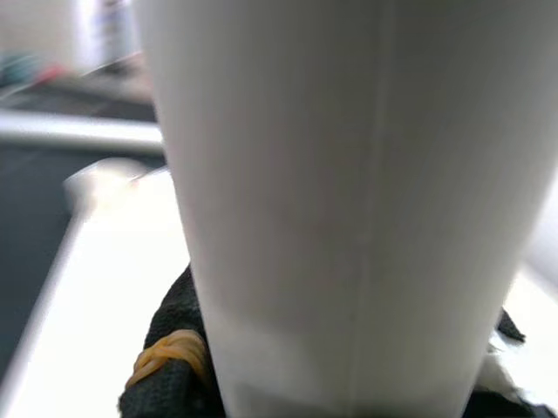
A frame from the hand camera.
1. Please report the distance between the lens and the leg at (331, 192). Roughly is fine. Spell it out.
four centimetres
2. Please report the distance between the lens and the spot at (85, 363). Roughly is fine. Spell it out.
twenty-five centimetres
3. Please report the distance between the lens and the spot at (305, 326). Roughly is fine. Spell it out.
five centimetres
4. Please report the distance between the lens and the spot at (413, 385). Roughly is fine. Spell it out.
six centimetres
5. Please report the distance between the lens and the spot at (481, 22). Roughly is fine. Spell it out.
four centimetres
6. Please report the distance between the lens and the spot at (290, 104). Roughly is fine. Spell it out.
four centimetres
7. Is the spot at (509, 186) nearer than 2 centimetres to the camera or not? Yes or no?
no
